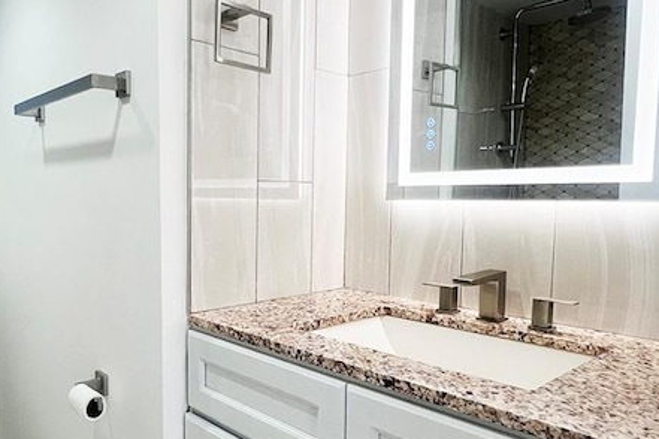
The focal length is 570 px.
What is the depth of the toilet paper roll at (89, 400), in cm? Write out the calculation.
Endpoints: (70, 390), (104, 414)
True size ≈ 10.4 cm
Apparent size = √((104 − 70)² + (414 − 390)²) = 42 px
Distance = focal length × true size / apparent size = 570 × 10.4 / 42 = 141.1 cm
